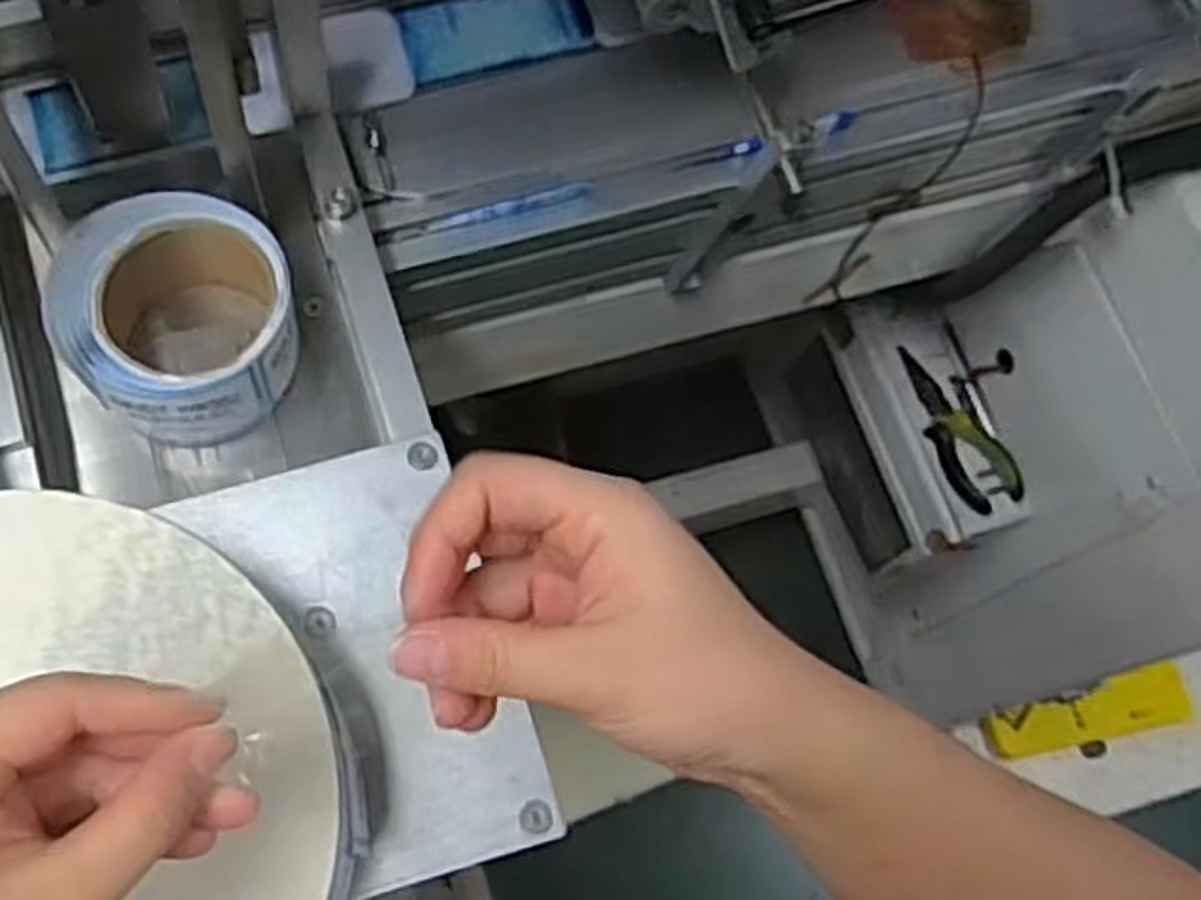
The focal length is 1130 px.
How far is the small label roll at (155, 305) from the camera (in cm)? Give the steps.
Edges: (43, 316), (297, 316)
Real span across the line of sight ≈ 11.9 cm
Apparent span = 297 - 43 = 254 px
Depth = focal length · real span / apparent span = 1130 · 11.9 / 254 = 52.9 cm
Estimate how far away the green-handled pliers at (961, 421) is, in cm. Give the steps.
Edges: (904, 346), (991, 517)
Real span across the line of sight ≈ 16.1 cm
Apparent span = √((991 - 904)² + (517 - 346)²) = 192 px
Depth = focal length · real span / apparent span = 1130 · 16.1 / 192 = 94.8 cm
